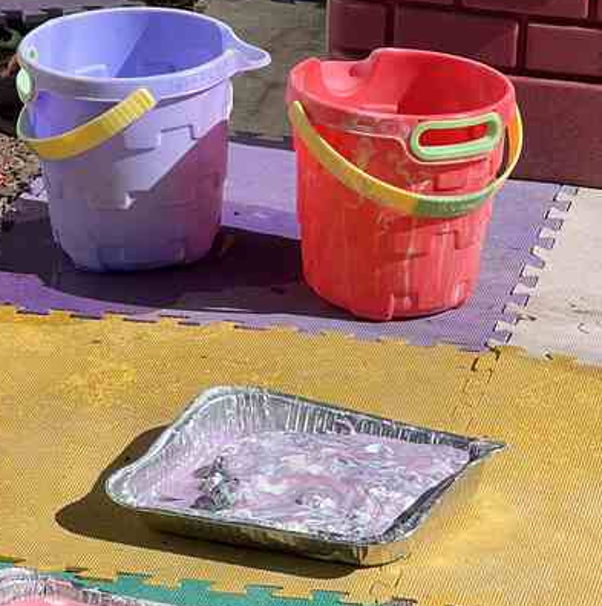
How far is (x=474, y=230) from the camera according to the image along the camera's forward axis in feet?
16.3

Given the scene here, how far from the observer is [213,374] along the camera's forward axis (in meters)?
4.74

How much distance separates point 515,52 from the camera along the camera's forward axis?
574cm

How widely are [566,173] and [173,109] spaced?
140 centimetres

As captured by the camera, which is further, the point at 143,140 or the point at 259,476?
the point at 143,140

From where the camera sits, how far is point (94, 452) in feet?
14.5

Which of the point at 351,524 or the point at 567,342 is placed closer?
the point at 351,524

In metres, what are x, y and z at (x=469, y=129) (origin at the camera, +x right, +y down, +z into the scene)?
(0.42, -0.43, 4.93)

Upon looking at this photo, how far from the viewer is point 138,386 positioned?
4.69 metres

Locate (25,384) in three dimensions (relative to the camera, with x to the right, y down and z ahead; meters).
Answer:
(-0.66, 0.20, 4.68)

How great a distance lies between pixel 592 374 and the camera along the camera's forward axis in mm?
4776

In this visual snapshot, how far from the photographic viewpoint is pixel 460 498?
163 inches

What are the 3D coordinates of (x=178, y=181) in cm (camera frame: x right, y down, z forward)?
(-32, -31, 511)

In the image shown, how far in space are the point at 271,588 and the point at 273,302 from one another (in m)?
1.34

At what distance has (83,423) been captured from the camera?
178 inches

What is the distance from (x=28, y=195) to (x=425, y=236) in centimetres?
141

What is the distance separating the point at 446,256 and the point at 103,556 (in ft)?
4.49

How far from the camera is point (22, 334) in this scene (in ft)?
16.2

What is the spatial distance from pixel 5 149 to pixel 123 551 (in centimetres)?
232

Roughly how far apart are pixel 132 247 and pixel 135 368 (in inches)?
20.7
